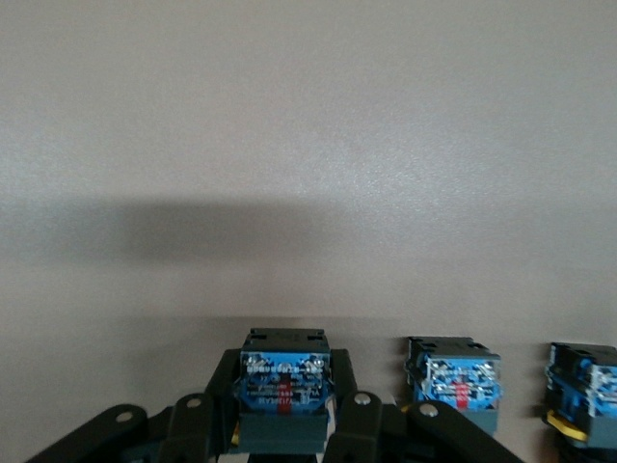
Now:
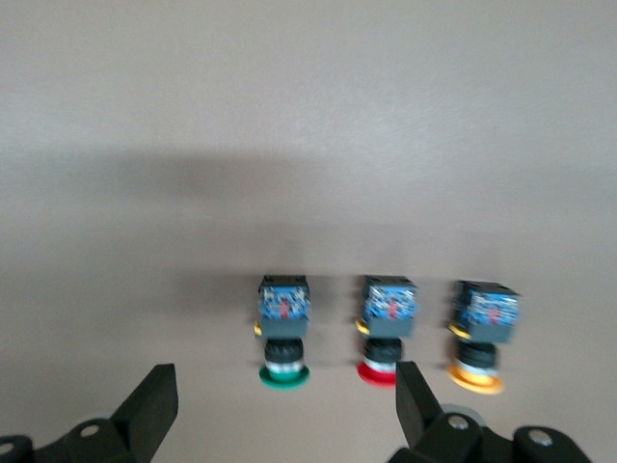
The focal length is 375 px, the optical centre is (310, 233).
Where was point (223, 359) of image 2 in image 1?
out of view
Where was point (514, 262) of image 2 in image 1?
out of view
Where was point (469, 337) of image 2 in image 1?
[584, 437]
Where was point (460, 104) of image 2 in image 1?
[539, 82]
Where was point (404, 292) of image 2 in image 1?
[479, 366]
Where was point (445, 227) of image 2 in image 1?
[527, 261]
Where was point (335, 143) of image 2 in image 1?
[360, 139]
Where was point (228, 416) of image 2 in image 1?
out of view
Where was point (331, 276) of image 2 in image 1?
[358, 339]
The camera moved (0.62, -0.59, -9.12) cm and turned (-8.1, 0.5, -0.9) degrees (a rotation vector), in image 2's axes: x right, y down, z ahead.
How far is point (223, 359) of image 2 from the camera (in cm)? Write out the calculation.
In image 1: out of view, so can't triangulate
Depth ≈ 29.4 cm
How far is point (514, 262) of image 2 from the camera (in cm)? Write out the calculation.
In image 1: out of view, so can't triangulate
Depth ≈ 28.6 cm
